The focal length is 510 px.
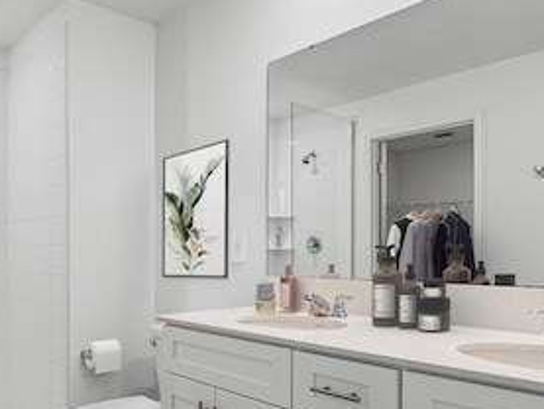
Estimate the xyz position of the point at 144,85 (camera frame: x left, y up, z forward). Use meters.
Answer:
(0.75, 0.65, 2.95)

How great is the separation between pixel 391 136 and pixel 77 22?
5.82ft

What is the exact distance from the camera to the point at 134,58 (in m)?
2.93

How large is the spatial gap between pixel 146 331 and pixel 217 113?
1260 mm

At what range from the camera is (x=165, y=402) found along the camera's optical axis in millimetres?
1734

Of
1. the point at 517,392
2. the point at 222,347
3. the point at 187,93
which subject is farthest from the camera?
the point at 187,93

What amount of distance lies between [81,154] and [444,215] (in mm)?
1819

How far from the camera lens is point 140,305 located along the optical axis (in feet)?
9.09

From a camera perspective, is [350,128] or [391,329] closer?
[391,329]

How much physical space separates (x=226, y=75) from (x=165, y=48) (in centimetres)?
61

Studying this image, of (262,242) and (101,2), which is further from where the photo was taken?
(101,2)

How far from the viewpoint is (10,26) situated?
299 centimetres

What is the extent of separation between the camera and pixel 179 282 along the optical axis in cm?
268

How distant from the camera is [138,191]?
2.85 meters

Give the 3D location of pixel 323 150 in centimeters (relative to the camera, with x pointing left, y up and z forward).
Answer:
(-19, 20, 212)

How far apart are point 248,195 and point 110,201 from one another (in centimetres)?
84

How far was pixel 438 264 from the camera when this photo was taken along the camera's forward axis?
67.5 inches

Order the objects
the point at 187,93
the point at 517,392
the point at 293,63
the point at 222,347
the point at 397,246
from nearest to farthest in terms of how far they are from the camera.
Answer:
the point at 517,392, the point at 222,347, the point at 397,246, the point at 293,63, the point at 187,93

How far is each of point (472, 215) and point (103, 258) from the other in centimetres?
183

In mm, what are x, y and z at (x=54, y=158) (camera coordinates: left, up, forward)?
(1186, 233, 2686)

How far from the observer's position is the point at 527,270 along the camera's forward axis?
5.09ft

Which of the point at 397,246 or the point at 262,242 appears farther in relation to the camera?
the point at 262,242

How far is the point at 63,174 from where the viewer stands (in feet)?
8.48
